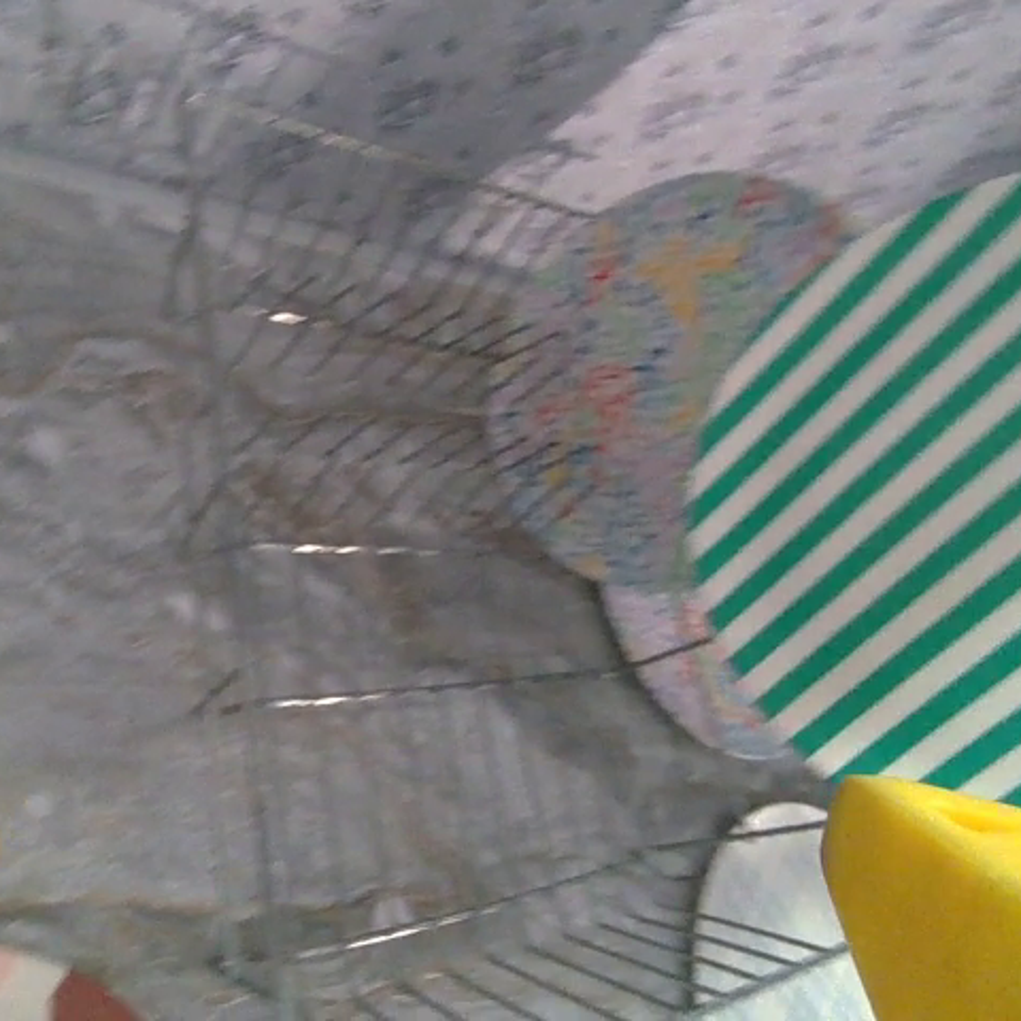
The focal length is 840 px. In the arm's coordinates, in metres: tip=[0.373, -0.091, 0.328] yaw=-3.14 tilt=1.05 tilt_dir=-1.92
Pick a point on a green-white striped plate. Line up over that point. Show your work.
Green-white striped plate: at (879, 483)
Going straight down, the gripper lands at: (5, 925)
Error right in the image: about 0.248 m
Error up in the image: about 0.152 m
Image right, in the arm's axes = (cos(yaw), sin(yaw)) = (cos(-3.14), sin(-3.14)) = (-1.000, -0.002)
Image up, in the arm's axes = (-sin(yaw), cos(yaw)) = (0.002, -1.000)
Move = error right * image right + error up * image up = 0.248 * (-1.000, -0.002) + 0.152 * (0.002, -1.000) = (-0.248, -0.152) m
New position = tip + move = (0.373, -0.091) + (-0.248, -0.152) = (0.125, -0.243) m
Distance to move = sqrt((-0.248)^2 + (-0.152)^2) = 0.291 m
Already lined up (within 0.02 m)? 0.291 >= 0.02, so no
